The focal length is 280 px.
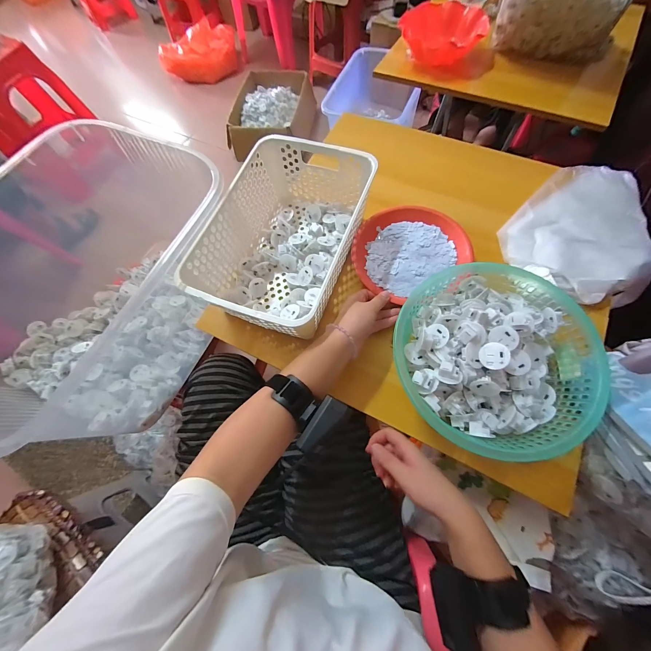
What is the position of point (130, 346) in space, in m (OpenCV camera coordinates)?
(-0.372, 0.041, 0.536)

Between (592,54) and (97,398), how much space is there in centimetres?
139.1

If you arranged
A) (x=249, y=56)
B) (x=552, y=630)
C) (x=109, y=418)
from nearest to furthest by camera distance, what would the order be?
(x=109, y=418), (x=552, y=630), (x=249, y=56)

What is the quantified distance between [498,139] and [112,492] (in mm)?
1684

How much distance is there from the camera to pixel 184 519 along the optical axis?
0.230m

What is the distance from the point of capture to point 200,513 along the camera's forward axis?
0.239 m

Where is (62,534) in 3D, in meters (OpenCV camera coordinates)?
(-0.497, 0.395, 0.534)

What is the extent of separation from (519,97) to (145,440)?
4.821 ft

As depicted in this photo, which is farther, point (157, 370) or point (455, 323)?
point (157, 370)

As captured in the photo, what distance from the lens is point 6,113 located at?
1.139 metres

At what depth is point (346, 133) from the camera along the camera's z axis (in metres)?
0.647

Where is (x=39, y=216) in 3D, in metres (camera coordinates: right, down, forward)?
(-1.190, -0.452, 1.172)

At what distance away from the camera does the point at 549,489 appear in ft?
1.195

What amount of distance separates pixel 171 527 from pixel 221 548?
56 mm

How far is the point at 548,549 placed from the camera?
0.402 meters

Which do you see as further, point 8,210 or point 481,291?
point 8,210

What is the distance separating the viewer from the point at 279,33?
1613mm

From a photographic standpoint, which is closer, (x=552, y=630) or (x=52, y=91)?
(x=552, y=630)

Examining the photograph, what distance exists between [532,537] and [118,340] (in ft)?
2.455

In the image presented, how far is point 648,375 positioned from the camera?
33.1 centimetres

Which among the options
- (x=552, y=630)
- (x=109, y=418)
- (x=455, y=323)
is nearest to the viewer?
(x=455, y=323)

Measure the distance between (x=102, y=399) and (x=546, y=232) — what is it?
2.698 feet

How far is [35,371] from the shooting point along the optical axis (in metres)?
0.489
